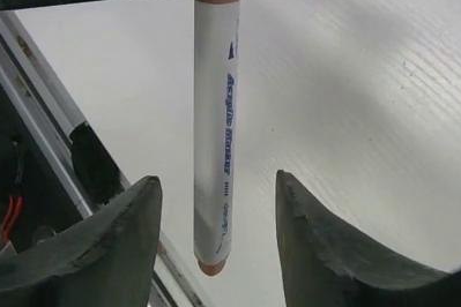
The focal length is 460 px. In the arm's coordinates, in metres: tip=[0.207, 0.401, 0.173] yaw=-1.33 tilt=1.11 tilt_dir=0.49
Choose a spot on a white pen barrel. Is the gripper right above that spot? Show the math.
White pen barrel: pixel (216, 6)
Going straight down, the gripper lands at: (217, 184)
Error right in the picture ≈ 0.021 m
Error up in the picture ≈ 0.042 m
Picture right, in the arm's axes = (cos(yaw), sin(yaw)) = (cos(-1.33), sin(-1.33)) = (0.238, -0.971)
Picture up, in the arm's axes = (-sin(yaw), cos(yaw)) = (0.971, 0.238)
Move = error right · picture right + error up · picture up = 0.021 · (0.238, -0.971) + 0.042 · (0.971, 0.238) = (0.046, -0.010) m
Target = tip + move = (0.207, 0.401) + (0.046, -0.010) = (0.253, 0.391) m
Length of the move = √(0.046² + (-0.010)²) = 0.047 m
Lined up (within 0.02 m)? 0.047 ≥ 0.02, so no
